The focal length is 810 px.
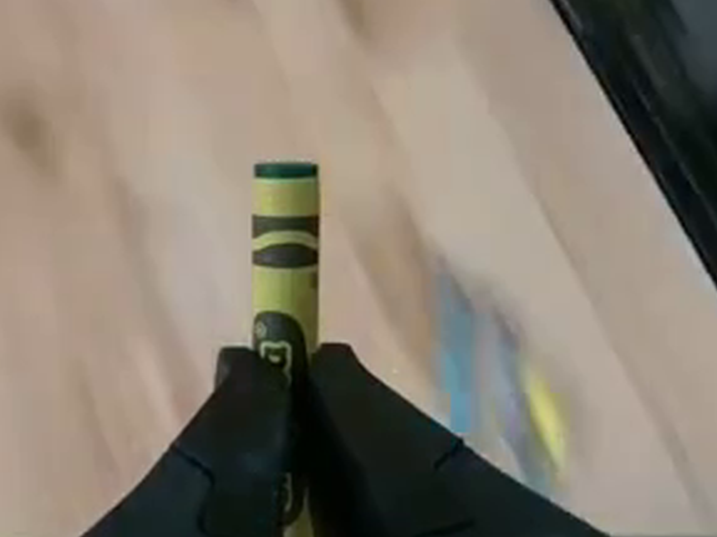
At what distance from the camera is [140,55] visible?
36.5 centimetres

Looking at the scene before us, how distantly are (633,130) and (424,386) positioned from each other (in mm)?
149

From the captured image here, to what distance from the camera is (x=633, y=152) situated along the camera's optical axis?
376mm

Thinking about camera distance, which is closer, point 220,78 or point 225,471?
point 225,471

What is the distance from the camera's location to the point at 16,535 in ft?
0.99

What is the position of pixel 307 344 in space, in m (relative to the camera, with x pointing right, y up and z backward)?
(-0.007, -0.009, -0.100)

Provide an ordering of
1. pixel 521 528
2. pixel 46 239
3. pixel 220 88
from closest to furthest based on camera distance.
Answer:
1. pixel 521 528
2. pixel 46 239
3. pixel 220 88

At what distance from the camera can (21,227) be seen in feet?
1.10

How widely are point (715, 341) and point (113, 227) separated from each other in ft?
0.83

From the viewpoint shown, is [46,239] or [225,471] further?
[46,239]

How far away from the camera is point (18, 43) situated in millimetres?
360

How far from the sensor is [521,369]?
343mm

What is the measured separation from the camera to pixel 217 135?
35.8 centimetres

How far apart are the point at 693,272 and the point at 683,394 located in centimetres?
5.2

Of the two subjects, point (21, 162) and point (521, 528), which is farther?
point (21, 162)

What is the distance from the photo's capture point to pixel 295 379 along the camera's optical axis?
0.10 metres

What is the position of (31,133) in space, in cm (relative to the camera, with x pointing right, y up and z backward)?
(-14.9, 6.2, -34.8)

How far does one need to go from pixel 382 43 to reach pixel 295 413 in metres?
0.32

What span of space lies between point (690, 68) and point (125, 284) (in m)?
0.30

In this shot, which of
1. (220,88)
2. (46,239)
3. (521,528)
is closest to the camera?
(521,528)

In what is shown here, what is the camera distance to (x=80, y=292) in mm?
331

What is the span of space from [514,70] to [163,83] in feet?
0.53

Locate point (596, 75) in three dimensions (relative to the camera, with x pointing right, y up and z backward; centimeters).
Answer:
(10.5, 8.7, -38.5)
